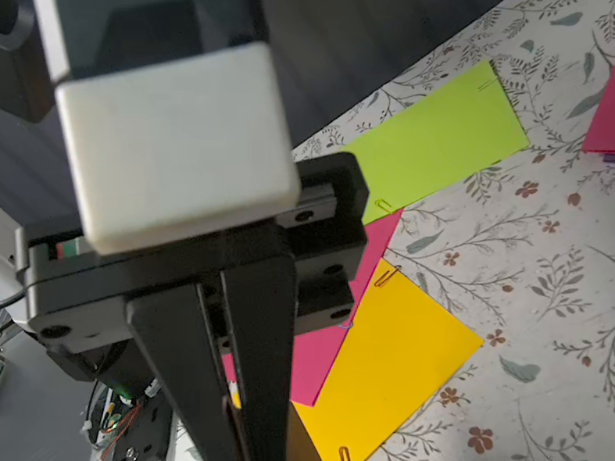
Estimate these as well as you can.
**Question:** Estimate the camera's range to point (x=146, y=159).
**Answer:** Somewhere near 70 millimeters.

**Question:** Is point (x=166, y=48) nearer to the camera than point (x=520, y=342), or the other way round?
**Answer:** Point (x=166, y=48) is closer.

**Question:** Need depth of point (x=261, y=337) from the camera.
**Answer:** Maybe 132 millimeters.

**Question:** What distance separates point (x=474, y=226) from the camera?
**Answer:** 443 millimeters or so.

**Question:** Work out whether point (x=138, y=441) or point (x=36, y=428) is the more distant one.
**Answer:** I think point (x=36, y=428).

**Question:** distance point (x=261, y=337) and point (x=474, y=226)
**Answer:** Looks like 345 millimeters.

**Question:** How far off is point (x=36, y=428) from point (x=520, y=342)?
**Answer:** I get 611 millimeters.

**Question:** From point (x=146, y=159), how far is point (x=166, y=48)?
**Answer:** Estimated: 15 millimeters.

